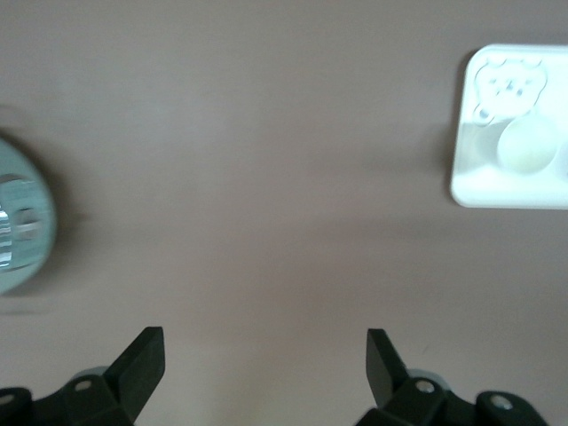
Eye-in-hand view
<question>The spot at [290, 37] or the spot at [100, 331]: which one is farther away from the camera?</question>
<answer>The spot at [100, 331].</answer>
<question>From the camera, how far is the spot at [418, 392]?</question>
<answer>~10.1 centimetres.</answer>
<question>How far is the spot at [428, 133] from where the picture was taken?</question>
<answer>~49.6 centimetres.</answer>
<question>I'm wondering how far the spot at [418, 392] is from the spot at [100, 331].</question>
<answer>~59.5 centimetres.</answer>
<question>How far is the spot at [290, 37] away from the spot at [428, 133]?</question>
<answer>~23.7 centimetres.</answer>
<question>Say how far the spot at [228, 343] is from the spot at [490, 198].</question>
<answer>~47.0 centimetres.</answer>
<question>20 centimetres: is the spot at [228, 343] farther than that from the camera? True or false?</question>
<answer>True.</answer>
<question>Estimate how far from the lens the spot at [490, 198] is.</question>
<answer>~51.0 centimetres.</answer>
